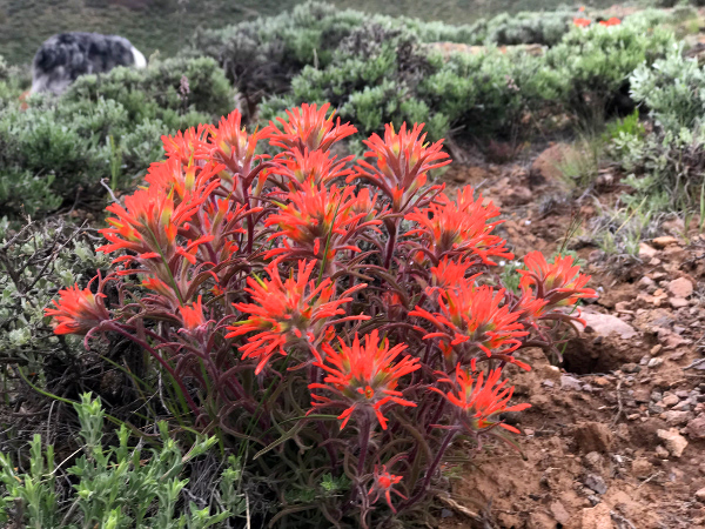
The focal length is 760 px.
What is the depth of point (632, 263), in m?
0.70
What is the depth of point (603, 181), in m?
0.89
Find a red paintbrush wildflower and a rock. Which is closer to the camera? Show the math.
Red paintbrush wildflower: pixel (288, 313), depth ≈ 37.6 cm
Rock: pixel (609, 326), depth ≈ 62.5 cm
Compare the depths: 37.6 < 62.5
Answer: red paintbrush wildflower
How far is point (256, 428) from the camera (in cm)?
45.0
